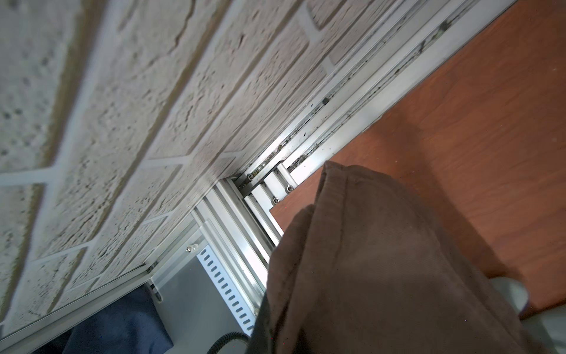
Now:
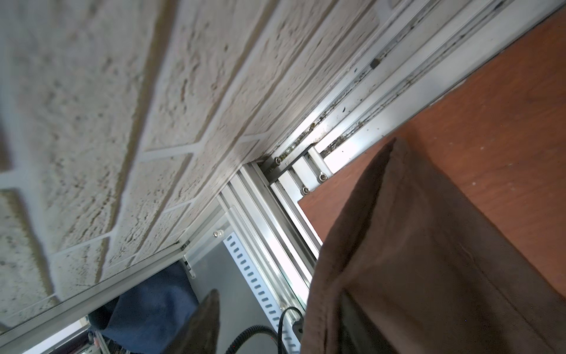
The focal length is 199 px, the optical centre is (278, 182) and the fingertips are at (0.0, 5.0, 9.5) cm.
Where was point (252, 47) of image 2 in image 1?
[239, 86]
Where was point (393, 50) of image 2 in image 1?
[337, 92]
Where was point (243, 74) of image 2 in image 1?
[230, 104]
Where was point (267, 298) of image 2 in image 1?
[241, 307]
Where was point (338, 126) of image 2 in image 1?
[300, 147]
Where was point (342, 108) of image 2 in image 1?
[302, 133]
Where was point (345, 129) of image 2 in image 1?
[306, 149]
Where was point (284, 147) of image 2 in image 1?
[255, 165]
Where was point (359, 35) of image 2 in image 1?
[312, 81]
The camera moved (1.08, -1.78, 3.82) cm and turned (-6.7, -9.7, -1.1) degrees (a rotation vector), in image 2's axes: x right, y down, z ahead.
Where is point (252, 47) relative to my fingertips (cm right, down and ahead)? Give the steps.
Match in image 1: (239, 86)
Lens distortion: small
Corrected for the turn = (239, 86) rotated by (6.7, 9.7, 1.1) degrees = (274, 57)
Shift in x = 274 - 252 = 22 px
Pixels from centre = 274 - 278 = -4 px
Depth = (focal length * move right - pixels from centre * move ahead) / shift = (199 * 1.08 - (-4) * 3.82) / 22 = (214.92 - (-15.28)) / 22 = 230.2 / 22 = 10.5 cm
Right of the camera: about -1.4 cm
Down from the camera: about -6.7 cm
Offset = (right, down, depth) - fingertips = (-1.4, -6.7, 10.5) - (0.0, 5.0, 9.5) = (-1.4, -11.7, 1.0) cm
Would the fingertips close on that exact spot? no
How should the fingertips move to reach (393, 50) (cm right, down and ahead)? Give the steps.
Match in image 1: (337, 92)
Lens distortion: small
Corrected for the turn = (337, 92) rotated by (6.7, 9.7, 1.1) degrees = (384, 56)
Shift in x = 384 - 393 = -9 px, too small to triangulate
Estimated depth: about 18.4 cm
Right of the camera: about 10.6 cm
Down from the camera: about -11.5 cm
Offset = (right, down, depth) - fingertips = (10.6, -11.5, 18.4) - (0.0, 5.0, 9.5) = (10.6, -16.5, 8.9) cm
Would the fingertips close on that exact spot? no
